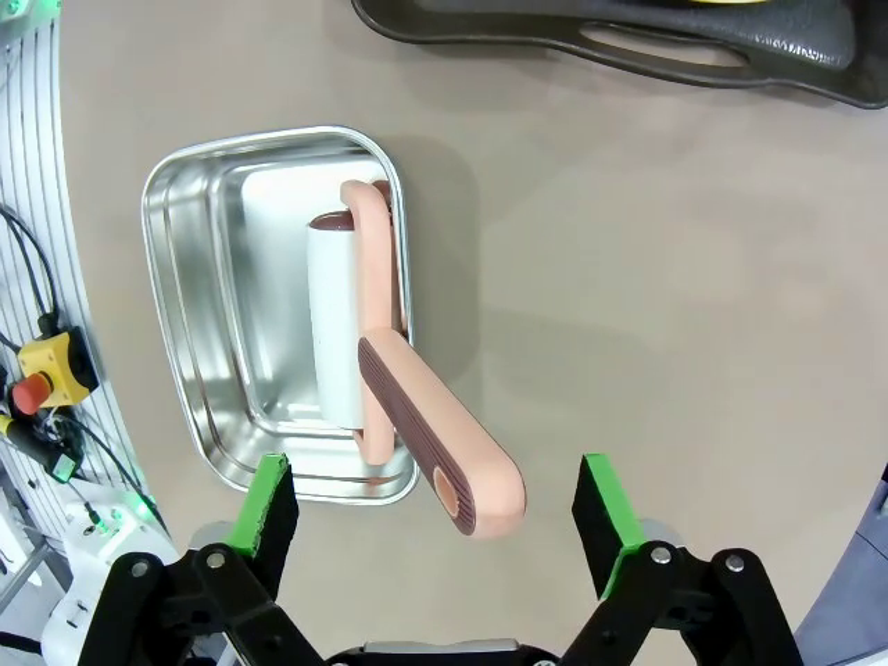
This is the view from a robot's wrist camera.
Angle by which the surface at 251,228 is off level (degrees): 2
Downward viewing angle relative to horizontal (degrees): 67
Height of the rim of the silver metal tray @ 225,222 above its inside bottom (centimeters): 6
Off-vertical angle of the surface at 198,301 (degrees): 5
